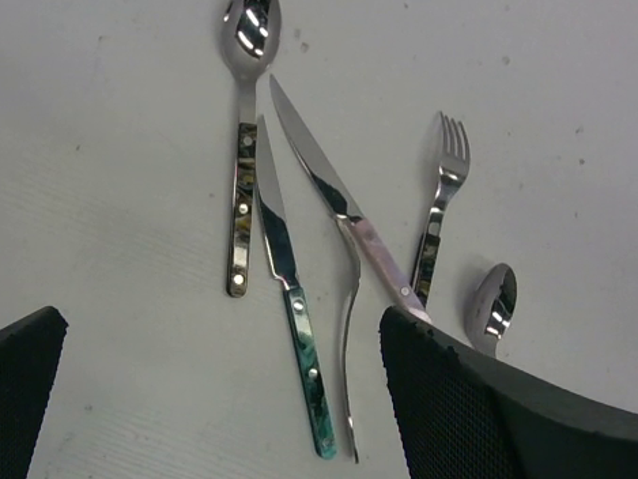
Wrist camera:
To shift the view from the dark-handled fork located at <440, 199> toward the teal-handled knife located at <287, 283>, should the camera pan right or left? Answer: Left
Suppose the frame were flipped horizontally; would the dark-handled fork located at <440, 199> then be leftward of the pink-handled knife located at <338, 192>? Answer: Yes
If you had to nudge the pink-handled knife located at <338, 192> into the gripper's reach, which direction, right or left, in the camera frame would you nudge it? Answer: Left
